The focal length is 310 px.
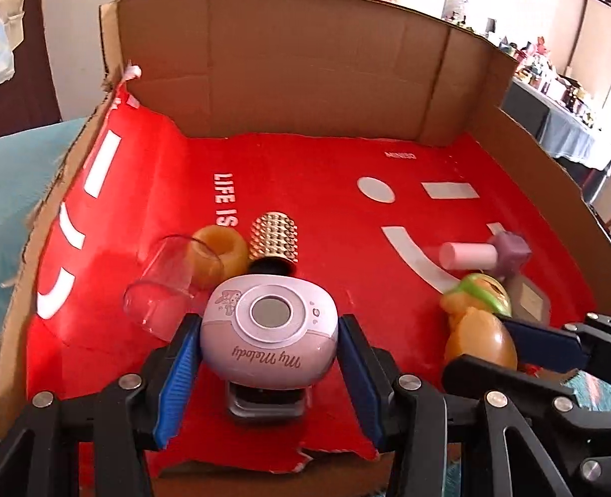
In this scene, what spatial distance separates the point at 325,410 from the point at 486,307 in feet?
0.32

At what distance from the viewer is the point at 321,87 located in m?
0.24

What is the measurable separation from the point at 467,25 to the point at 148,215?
1729 mm

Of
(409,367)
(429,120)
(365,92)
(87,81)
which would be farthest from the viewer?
(87,81)

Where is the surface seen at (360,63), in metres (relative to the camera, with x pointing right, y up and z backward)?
(0.052, 0.158, -0.230)

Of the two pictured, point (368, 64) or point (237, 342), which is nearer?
point (237, 342)

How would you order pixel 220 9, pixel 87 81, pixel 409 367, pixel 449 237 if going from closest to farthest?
pixel 409 367
pixel 220 9
pixel 449 237
pixel 87 81

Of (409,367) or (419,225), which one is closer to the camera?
(409,367)

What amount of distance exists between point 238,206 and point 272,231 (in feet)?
0.18

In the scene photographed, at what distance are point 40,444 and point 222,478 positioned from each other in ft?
0.24

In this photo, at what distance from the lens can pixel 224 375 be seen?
0.329ft

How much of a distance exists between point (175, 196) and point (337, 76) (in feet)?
0.55

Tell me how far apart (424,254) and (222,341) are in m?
0.15

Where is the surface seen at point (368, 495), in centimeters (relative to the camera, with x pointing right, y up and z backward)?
(2.3, -8.0, -7.5)

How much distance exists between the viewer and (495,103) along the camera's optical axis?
0.26 metres

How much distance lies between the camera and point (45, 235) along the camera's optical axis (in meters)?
0.09

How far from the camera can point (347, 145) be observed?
0.916ft

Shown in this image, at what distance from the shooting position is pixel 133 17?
0.15 metres

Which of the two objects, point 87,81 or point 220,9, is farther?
point 87,81

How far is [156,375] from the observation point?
0.248ft

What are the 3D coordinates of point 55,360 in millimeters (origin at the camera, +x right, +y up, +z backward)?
(-93, -44, -83)

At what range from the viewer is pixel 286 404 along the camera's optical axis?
0.11m

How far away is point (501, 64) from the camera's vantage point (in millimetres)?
229
